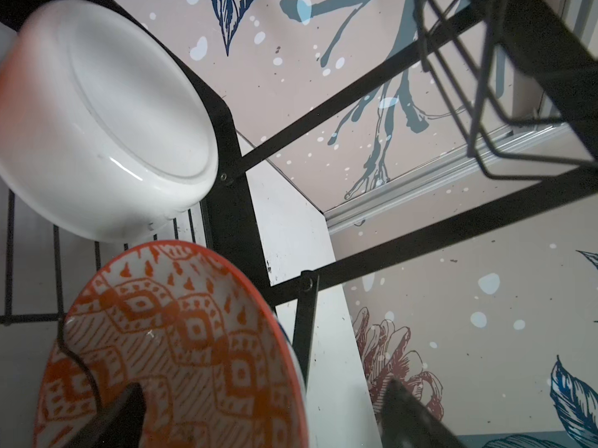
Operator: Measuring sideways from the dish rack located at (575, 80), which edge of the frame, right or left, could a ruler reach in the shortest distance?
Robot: right
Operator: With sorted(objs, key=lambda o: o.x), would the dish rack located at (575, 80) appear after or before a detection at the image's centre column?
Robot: after
